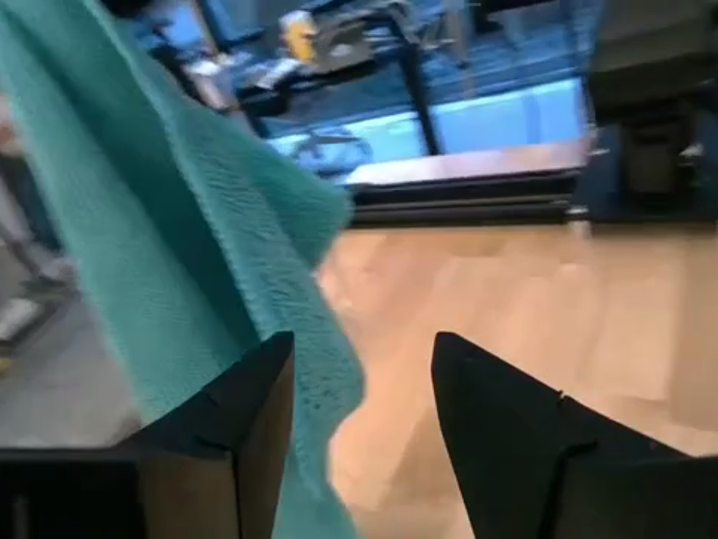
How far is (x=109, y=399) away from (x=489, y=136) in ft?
7.411

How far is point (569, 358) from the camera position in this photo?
1.143ft

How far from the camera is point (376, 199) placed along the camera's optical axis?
62.8 centimetres

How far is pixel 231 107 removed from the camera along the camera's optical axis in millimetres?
2223

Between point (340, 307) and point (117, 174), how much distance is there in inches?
14.16

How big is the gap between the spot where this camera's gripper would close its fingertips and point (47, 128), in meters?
0.109

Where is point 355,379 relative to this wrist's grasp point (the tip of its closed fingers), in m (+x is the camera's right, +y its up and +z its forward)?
(-0.004, -0.015, 0.043)

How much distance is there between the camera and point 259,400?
0.229ft

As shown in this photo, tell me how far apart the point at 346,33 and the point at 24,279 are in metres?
2.851

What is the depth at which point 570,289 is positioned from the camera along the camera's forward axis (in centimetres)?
40.2

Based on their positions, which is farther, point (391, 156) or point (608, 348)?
point (391, 156)

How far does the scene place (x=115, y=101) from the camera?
0.430ft

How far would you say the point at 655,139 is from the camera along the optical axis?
397 mm

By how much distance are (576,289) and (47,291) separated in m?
3.388

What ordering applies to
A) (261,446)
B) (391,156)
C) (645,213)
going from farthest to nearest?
(391,156) → (645,213) → (261,446)

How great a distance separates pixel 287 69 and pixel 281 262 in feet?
6.991

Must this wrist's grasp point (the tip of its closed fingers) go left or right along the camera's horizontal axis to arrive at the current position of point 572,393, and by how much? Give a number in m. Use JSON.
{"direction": "right", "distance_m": 0.137}

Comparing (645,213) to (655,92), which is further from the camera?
(645,213)

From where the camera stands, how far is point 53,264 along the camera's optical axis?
3.244 m

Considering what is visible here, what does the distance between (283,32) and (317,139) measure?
1336 millimetres

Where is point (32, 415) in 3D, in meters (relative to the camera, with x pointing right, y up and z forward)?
(-1.495, -0.667, 2.083)

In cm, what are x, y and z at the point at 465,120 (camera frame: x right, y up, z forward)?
(62.4, 88.0, 291.8)

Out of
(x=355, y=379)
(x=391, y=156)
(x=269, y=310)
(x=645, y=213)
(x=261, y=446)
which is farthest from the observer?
(x=391, y=156)

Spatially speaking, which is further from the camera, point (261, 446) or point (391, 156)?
point (391, 156)

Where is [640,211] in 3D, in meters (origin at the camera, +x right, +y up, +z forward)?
(0.231, 0.047, 0.414)

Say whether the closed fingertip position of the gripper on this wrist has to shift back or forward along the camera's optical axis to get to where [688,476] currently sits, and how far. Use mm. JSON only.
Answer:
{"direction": "back", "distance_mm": 67}

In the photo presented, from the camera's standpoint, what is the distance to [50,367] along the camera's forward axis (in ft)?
7.827
